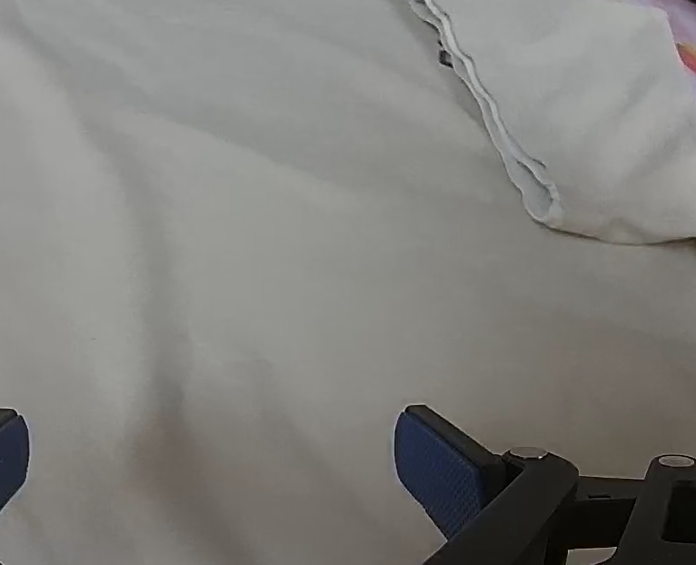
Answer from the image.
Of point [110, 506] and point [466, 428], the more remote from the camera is point [466, 428].
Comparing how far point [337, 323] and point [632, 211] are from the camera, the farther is point [632, 211].
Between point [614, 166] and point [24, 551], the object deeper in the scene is point [614, 166].
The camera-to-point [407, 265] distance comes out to 0.248 m.
